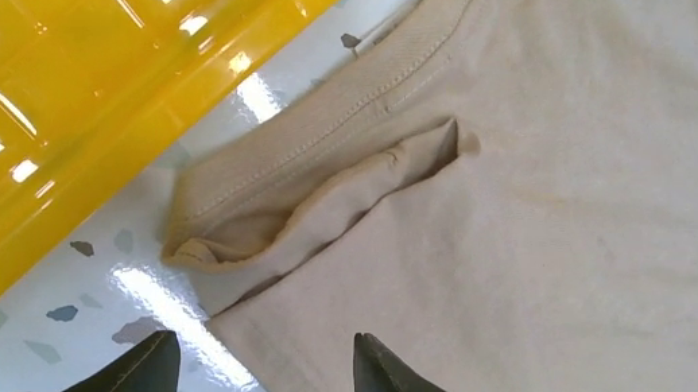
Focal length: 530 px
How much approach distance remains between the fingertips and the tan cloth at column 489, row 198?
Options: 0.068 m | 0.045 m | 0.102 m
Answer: 0.102 m
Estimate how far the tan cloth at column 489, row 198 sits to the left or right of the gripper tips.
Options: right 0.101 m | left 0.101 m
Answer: right 0.101 m
